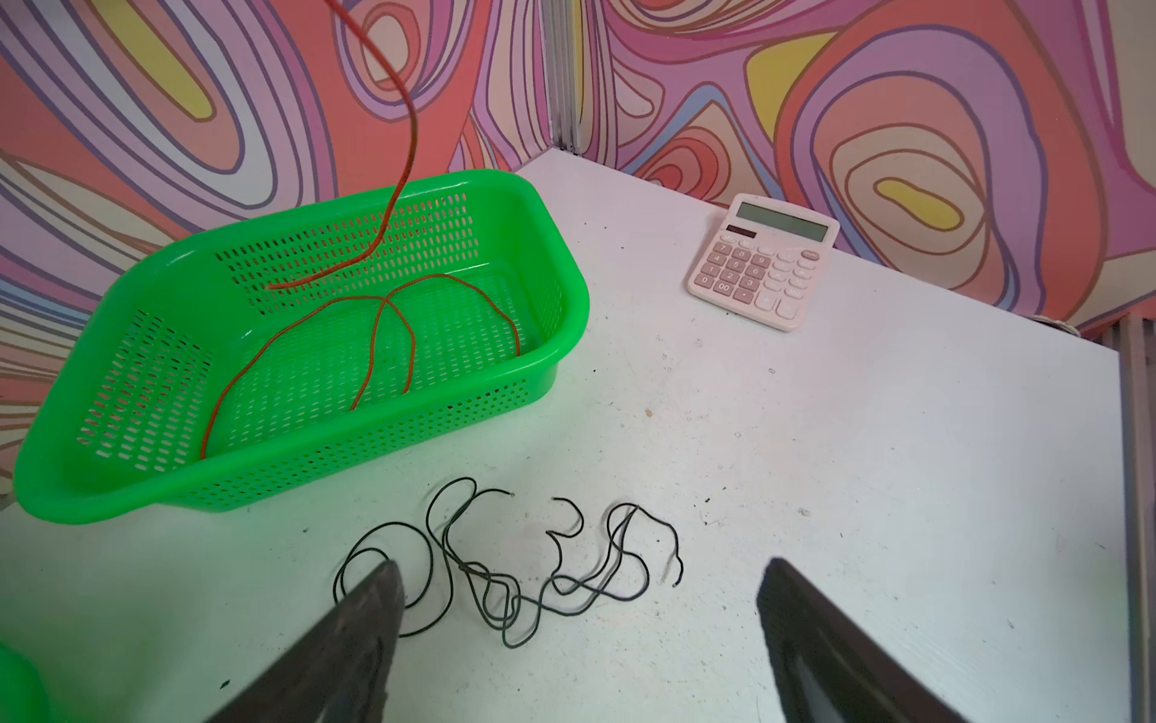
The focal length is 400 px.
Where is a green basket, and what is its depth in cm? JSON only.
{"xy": [182, 322], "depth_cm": 37.7}
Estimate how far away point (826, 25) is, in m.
0.418
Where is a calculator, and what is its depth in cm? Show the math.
Position in the image: (756, 272)
Endpoints: (712, 236), (817, 279)
Size in the image = √((817 - 712)² + (279 - 236)²) = 113 px
Actual size ≈ 12.0 cm
Depth = focal length · actual size / size in the image = 400 · 12.0 / 113 = 42.5 cm
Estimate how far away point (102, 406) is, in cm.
29.3
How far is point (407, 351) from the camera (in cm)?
40.8
